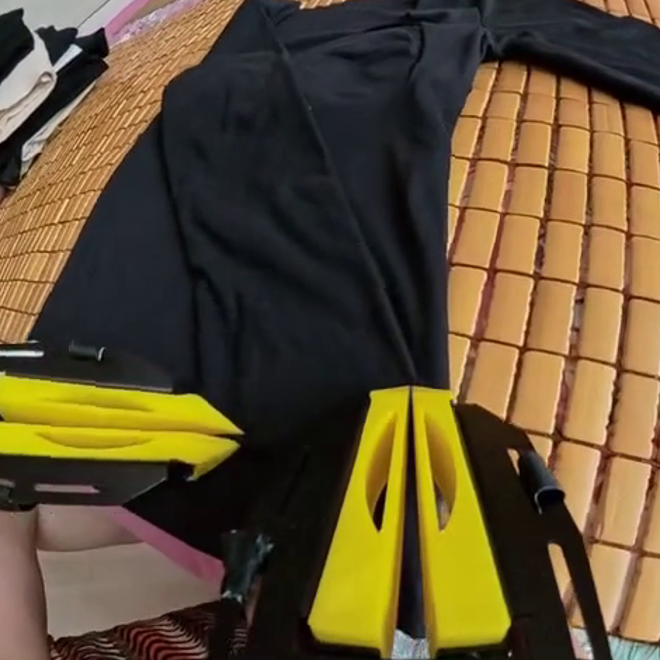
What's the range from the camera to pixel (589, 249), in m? 0.173 metres or so.
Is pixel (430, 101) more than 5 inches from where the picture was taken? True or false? true
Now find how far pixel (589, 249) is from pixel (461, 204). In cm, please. Estimated: 7.6 centimetres.
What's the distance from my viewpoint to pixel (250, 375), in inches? Roughly 8.5 inches.
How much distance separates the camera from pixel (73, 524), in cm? That's 41.6 centimetres.
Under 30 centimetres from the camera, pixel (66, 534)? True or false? false
